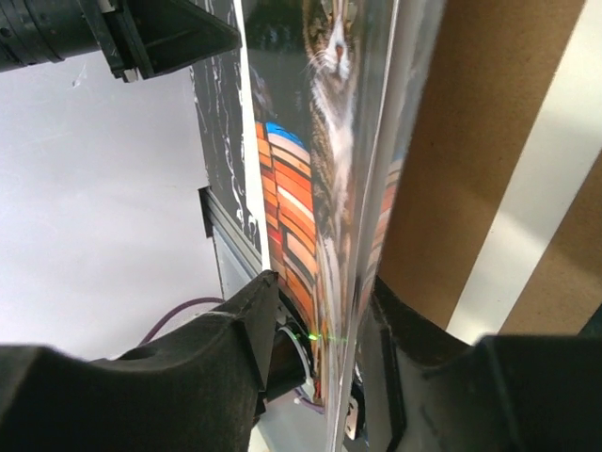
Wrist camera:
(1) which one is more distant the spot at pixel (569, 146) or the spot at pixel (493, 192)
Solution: the spot at pixel (493, 192)
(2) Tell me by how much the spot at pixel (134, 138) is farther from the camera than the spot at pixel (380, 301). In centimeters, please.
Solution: 44.0 cm
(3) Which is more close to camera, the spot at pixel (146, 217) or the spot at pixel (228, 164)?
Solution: the spot at pixel (228, 164)
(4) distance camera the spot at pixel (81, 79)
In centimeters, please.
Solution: 48.4 cm
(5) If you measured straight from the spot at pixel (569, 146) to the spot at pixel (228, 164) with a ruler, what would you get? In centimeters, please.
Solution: 40.7 cm
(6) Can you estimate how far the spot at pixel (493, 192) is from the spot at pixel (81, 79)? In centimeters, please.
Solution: 48.3 cm
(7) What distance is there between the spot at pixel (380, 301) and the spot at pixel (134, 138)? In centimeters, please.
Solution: 51.6 cm
